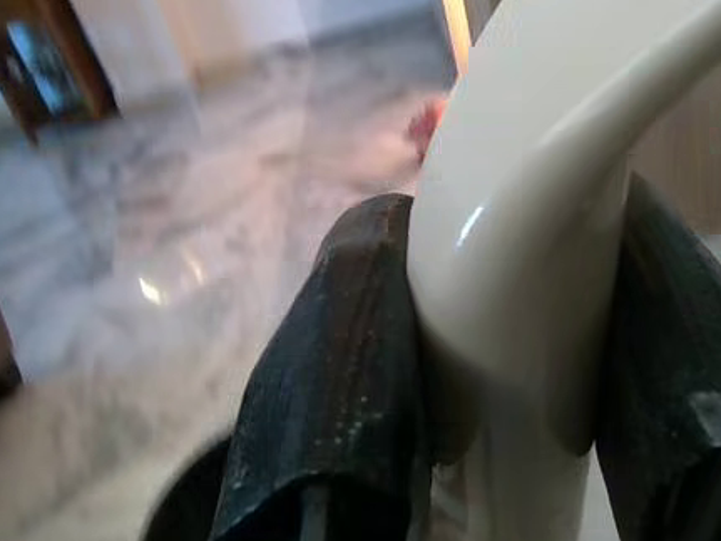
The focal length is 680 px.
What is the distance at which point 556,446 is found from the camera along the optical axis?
0.074 m

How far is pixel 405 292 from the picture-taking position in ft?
0.231

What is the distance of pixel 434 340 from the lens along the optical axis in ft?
0.220

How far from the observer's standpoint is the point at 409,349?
0.217 feet

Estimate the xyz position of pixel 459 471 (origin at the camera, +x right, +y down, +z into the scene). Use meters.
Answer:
(0.011, 0.023, 0.078)

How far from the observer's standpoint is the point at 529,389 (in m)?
0.067

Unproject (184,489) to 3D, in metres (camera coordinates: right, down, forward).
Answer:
(-0.203, 0.253, 0.826)

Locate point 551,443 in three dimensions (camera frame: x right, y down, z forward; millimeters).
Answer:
(21, 19, 73)

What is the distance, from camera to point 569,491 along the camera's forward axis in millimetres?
86

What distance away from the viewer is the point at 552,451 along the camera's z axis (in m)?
0.075

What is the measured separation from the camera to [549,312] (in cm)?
6.1

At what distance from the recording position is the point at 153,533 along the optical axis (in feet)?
2.576
